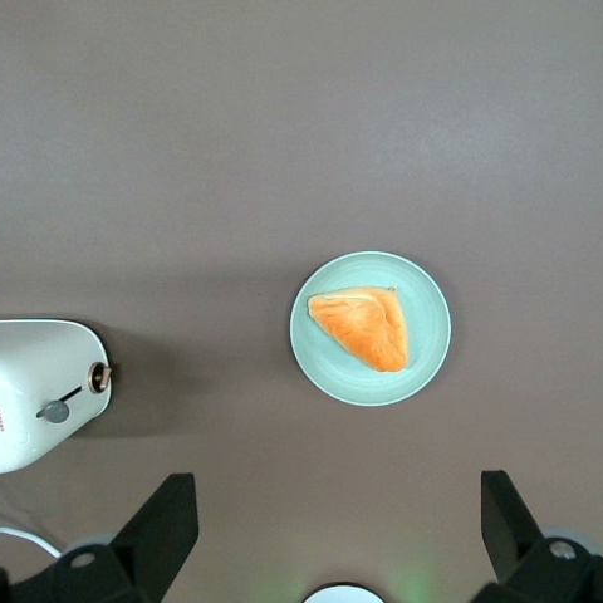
[request] depth from camera for the toaster
In centimeters, please. Reply in plain English.
[reply] 47.9 cm, roughly.
[request] Hey, how wide's the green plate? In centimeters, please. Reply in plain English.
[reply] My estimate is 20.0 cm.
[request] Between the toaster at (23, 396) and the button at (54, 410), how far is it? In centimeters, please. Reply in plain English.
[reply] roughly 3.1 cm
[request] Which has the larger depth value, the button or the green plate? Reply in plain English.
[reply] I think the green plate.
